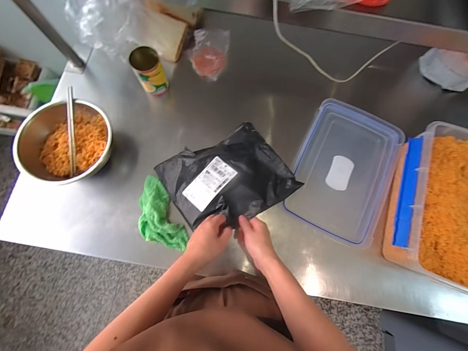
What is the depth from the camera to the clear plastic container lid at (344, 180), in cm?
59.1
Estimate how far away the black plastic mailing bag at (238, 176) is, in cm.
54.5
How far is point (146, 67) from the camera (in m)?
0.56
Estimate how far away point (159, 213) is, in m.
0.51
